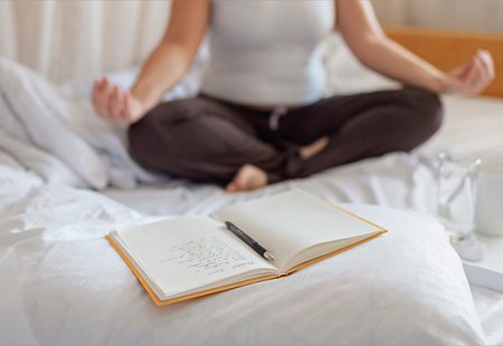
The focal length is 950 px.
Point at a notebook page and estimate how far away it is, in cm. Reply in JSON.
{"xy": [293, 223], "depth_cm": 105.5}
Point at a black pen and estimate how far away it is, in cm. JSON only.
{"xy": [249, 241], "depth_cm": 103.1}
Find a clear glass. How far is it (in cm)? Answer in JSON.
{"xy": [457, 195], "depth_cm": 123.1}
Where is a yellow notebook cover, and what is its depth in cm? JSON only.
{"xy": [241, 282], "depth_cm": 95.9}
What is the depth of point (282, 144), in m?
1.615
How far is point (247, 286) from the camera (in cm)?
95.4
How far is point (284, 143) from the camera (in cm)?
161.6
